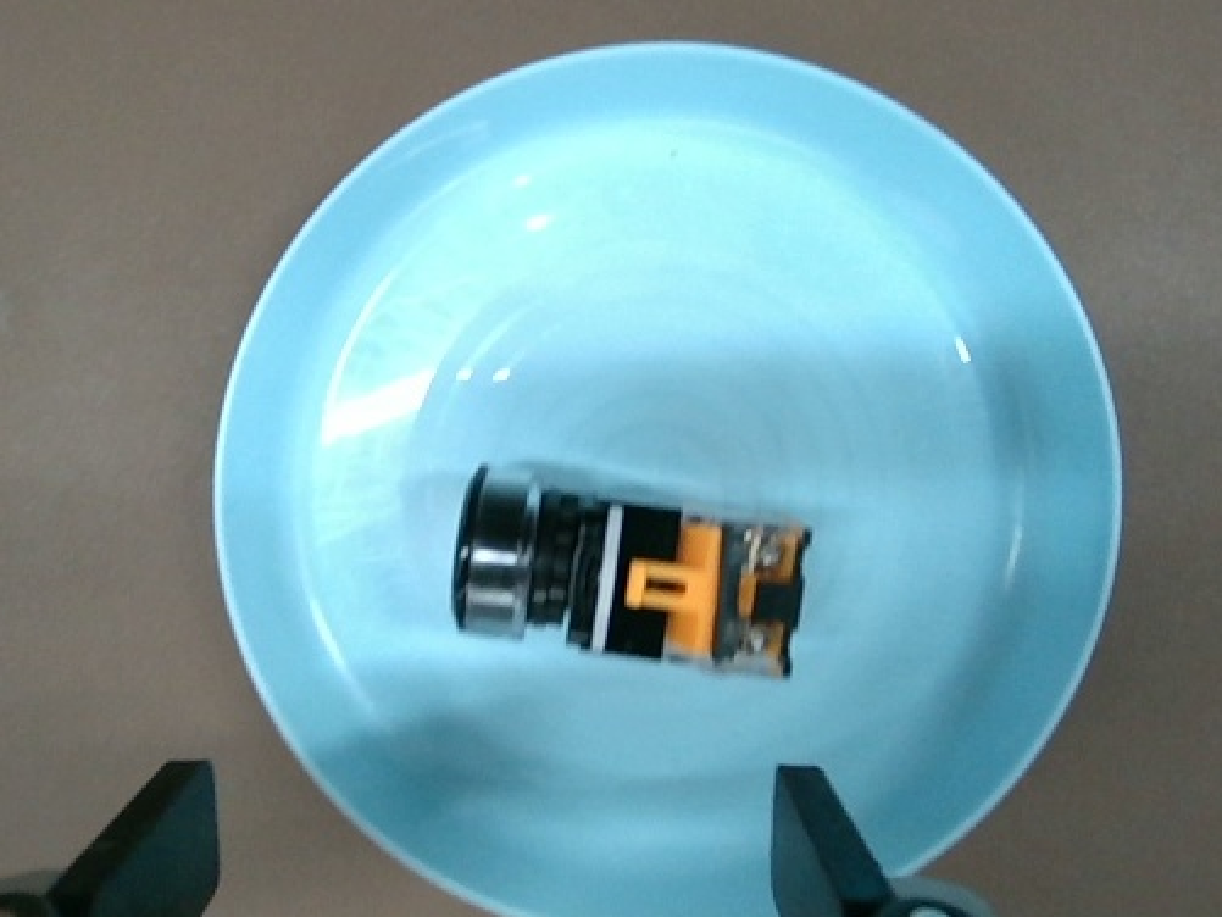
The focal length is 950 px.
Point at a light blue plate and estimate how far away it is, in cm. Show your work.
Pixel: (696, 271)
Endpoints: (249, 669), (1080, 311)
Apparent size = √((1080 - 249)² + (669 - 311)²) = 905 px
Actual size ≈ 18.5 cm
Distance = focal length · actual size / apparent size = 950 · 18.5 / 905 = 19.4 cm
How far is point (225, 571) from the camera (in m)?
0.20
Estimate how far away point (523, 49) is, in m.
0.21
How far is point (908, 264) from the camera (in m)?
0.20
